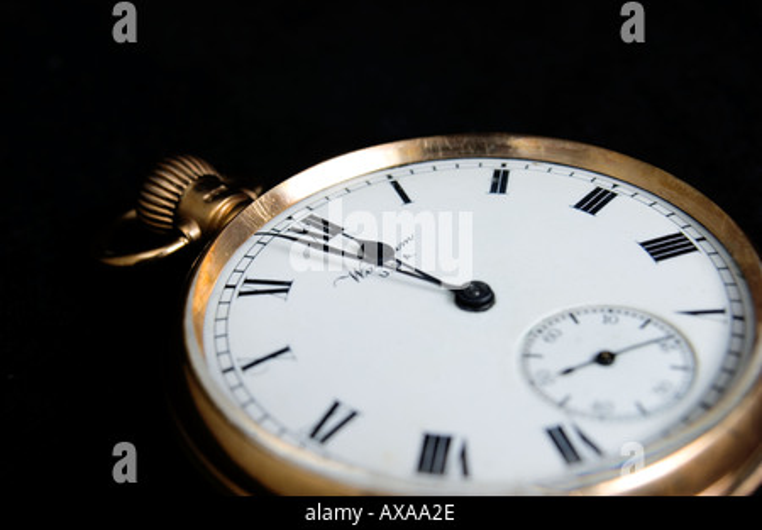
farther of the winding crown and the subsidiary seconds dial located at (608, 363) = the winding crown
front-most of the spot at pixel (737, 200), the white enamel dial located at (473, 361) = the white enamel dial located at (473, 361)
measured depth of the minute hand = 120 mm
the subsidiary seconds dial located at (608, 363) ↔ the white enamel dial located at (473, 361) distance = 10 mm
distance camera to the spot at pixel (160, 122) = 159 mm
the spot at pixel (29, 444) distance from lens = 119 mm
